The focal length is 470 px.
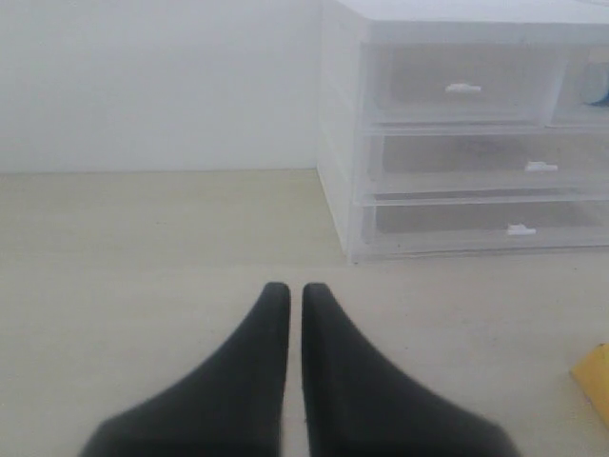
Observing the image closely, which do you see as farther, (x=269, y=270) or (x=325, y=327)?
(x=269, y=270)

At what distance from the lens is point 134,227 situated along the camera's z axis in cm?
53.9

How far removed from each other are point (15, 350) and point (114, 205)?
0.244m

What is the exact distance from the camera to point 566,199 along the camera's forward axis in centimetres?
48.3

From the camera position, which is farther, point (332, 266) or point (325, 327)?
point (332, 266)

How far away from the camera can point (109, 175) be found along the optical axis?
0.661 meters

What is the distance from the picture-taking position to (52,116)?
0.613 meters

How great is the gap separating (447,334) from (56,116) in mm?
541

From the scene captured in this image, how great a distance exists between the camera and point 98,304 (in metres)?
0.422

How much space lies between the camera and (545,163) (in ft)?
1.519

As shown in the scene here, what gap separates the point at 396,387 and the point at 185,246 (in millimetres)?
459

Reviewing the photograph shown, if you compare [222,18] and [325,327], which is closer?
[325,327]

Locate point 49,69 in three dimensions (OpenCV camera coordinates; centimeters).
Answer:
(-31.3, -17.0, 58.5)

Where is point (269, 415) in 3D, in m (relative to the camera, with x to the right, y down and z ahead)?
(-0.004, 0.027, 0.060)

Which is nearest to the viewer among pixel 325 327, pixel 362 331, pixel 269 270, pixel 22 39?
pixel 325 327

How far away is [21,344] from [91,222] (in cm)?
19.5

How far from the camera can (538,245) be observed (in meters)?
0.508

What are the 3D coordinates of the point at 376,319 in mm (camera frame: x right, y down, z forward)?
(65, 98, 411)

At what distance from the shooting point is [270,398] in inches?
2.60

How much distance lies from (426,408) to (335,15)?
49.8 cm

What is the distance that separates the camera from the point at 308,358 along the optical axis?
0.097m

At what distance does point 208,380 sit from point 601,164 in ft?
1.703

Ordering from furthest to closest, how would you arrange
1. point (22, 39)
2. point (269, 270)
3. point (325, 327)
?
point (22, 39), point (269, 270), point (325, 327)
